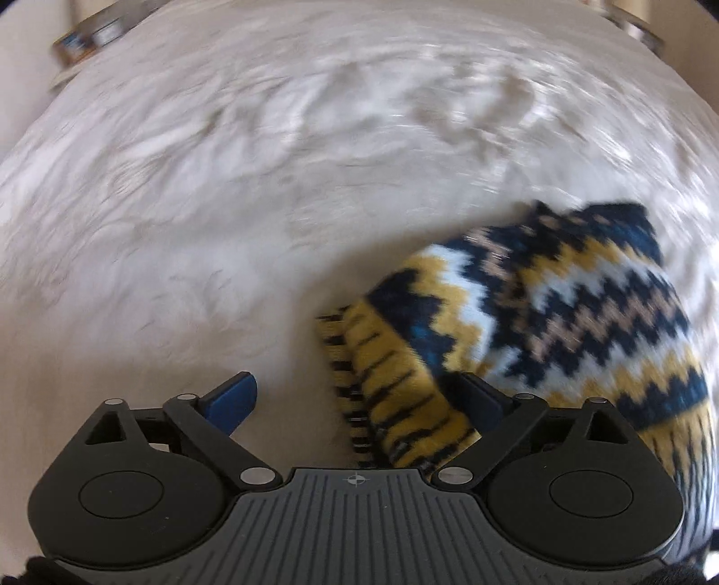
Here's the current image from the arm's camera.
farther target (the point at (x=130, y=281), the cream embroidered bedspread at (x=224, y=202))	cream embroidered bedspread at (x=224, y=202)
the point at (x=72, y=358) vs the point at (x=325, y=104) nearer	point at (x=72, y=358)
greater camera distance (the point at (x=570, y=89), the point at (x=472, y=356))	point at (x=570, y=89)
